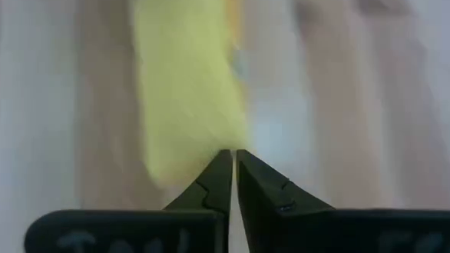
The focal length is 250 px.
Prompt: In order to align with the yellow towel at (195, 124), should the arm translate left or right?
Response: Left

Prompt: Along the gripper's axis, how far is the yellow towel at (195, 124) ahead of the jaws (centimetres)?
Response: Roughly 3.0 cm

